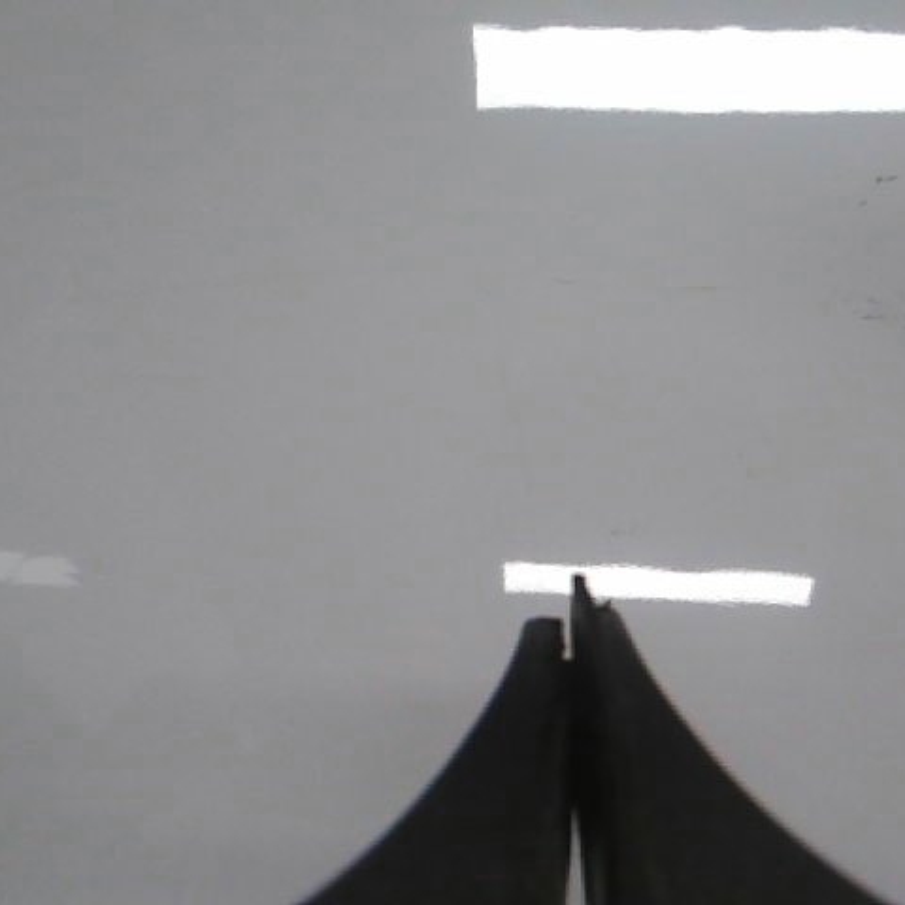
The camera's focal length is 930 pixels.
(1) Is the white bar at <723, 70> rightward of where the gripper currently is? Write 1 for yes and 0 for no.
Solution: 1
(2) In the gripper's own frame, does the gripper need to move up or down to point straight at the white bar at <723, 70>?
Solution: Up.
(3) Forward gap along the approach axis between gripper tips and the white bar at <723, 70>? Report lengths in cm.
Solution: 31.1 centimetres.
